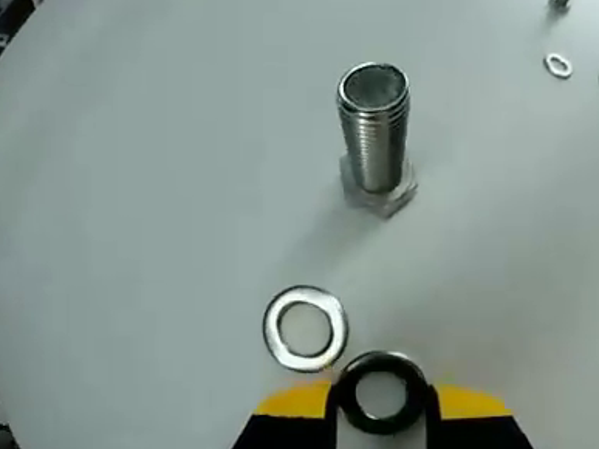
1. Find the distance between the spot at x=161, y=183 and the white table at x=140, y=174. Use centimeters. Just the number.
2.1
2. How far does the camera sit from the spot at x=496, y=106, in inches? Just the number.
5.5
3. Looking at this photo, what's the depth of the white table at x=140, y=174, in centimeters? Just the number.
18.1
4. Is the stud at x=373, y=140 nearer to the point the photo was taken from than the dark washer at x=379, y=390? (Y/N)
Y.
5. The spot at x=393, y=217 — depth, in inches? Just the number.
5.4
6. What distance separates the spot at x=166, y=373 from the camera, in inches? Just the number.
5.8
